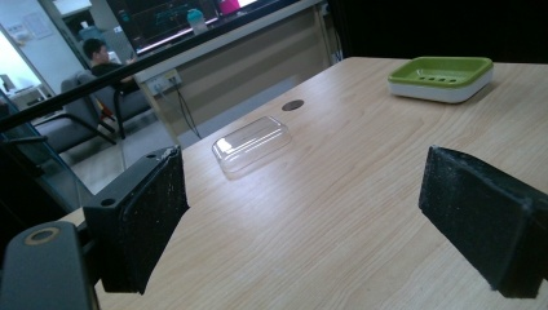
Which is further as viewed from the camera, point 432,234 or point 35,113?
point 35,113

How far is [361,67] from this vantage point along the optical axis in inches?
26.54

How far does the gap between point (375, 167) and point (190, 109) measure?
116.5 centimetres

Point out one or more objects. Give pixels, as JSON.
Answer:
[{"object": "chair", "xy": [79, 103]}]

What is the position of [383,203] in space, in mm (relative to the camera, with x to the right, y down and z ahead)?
(121, 54, 312)

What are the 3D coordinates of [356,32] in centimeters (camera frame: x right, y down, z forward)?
(32.0, -47.8, 109.2)

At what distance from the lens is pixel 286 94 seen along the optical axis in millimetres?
695

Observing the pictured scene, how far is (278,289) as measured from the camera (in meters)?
0.27

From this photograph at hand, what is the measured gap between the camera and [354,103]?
0.53 m

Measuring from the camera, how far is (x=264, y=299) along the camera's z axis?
0.27m

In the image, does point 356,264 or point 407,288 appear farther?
point 356,264

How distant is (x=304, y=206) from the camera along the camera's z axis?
353mm

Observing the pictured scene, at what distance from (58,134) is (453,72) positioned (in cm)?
305.6

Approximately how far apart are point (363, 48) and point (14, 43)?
3967 mm

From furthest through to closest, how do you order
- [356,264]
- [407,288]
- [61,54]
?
[61,54], [356,264], [407,288]

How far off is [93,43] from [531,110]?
3.34 metres

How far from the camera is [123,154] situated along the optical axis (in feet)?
8.41

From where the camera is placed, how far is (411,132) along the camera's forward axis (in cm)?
39.6
